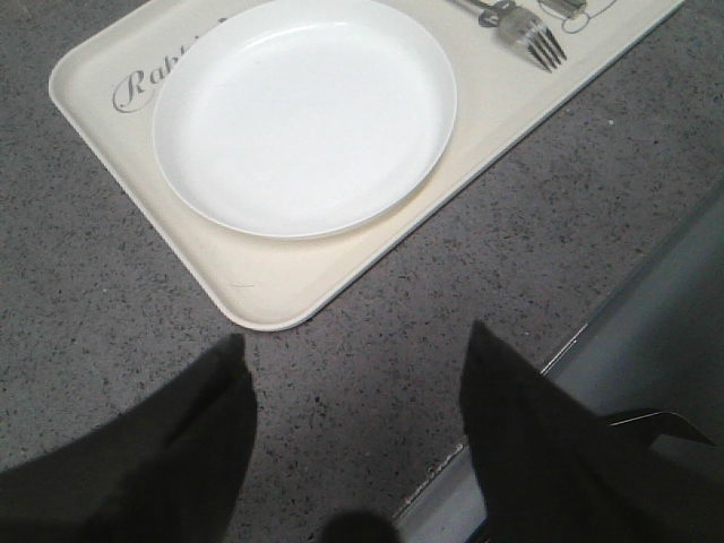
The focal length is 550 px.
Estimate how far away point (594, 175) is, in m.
0.313
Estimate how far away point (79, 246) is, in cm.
33.0
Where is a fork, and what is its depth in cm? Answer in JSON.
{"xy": [522, 28], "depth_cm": 34.8}
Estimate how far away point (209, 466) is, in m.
0.088
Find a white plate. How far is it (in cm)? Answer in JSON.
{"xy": [306, 115], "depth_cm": 35.0}
